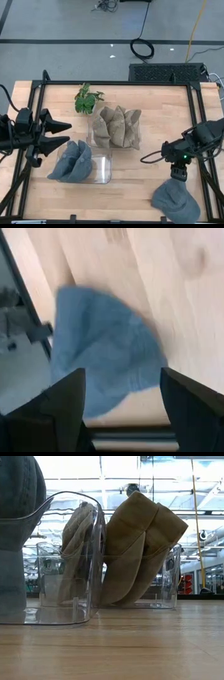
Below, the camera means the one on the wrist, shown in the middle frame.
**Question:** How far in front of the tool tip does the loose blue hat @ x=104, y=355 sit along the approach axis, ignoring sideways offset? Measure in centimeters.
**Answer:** 14.4

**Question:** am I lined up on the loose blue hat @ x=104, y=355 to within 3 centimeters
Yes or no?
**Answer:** no

